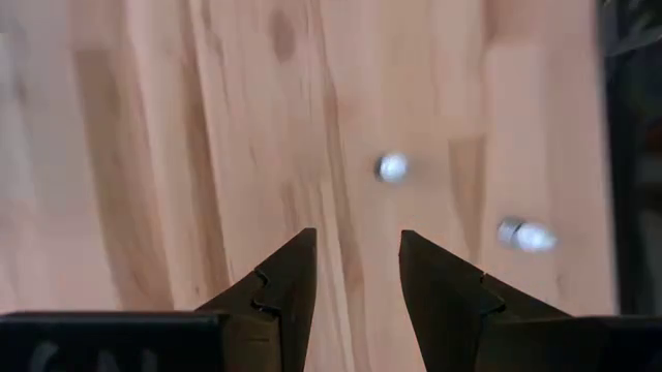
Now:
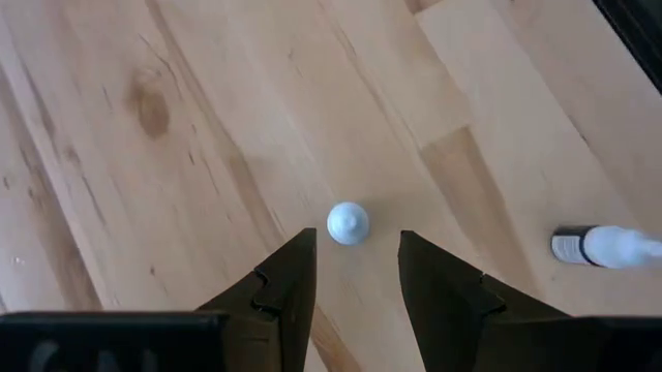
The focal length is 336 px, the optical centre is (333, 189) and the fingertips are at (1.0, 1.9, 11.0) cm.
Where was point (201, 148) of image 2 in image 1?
[310, 81]
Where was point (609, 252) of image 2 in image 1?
[527, 240]
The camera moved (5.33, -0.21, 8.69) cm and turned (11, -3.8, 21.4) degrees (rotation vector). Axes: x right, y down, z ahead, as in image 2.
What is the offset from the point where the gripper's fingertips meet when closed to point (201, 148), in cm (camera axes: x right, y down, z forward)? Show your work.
Same point in image 1: (310, 81)
Lens distortion: small
With the camera's turn undone = (310, 81) rotated by (-11, 3.8, -21.4) degrees = (308, 159)
Disparity in x = 308 - 201 = 107 px
Pixels from centre = 308 - 333 = -25 px
Depth = (focal length * move right - pixels from centre * move ahead) / disparity = (336 * 5.33 - (-25) * 8.69) / 107 = (1790.88 - (-217.25)) / 107 = 2008.13 / 107 = 18.8 cm
Right of the camera = (x - centre x) * depth / focal length = (201 - 333) * 18.8 / 336 = -7.4 cm
Down from the camera = (y - centre y) * depth / focal length = (148 - 189) * 18.8 / 336 = -2.3 cm
Offset = (right, down, depth) - fingertips = (-7.4, -2.3, 18.8) - (1.0, 1.9, 11.0) = (-8.4, -4.2, 7.8) cm
If I closed now, would that point be between the fingertips? no
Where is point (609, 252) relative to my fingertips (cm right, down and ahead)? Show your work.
Same point in image 1: (527, 240)
Lens distortion: small
With the camera's turn undone = (527, 240) rotated by (-11, 3.8, -21.4) degrees = (582, 225)
Disparity in x = 582 - 609 = -27 px
Pixels from centre = 582 - 333 = 249 px
Depth = (focal length * move right - pixels from centre * move ahead) / disparity = (336 * 5.33 - 249 * 8.69) / (-27) = (1790.88 - 2163.81) / (-27) = -372.93 / (-27) = 13.8 cm
Right of the camera: about 11.5 cm
Down from the camera: about 2.6 cm
Offset = (right, down, depth) - fingertips = (11.5, 2.6, 13.8) - (1.0, 1.9, 11.0) = (10.5, 0.7, 2.8) cm
If I closed now, would that point be between the fingertips? no
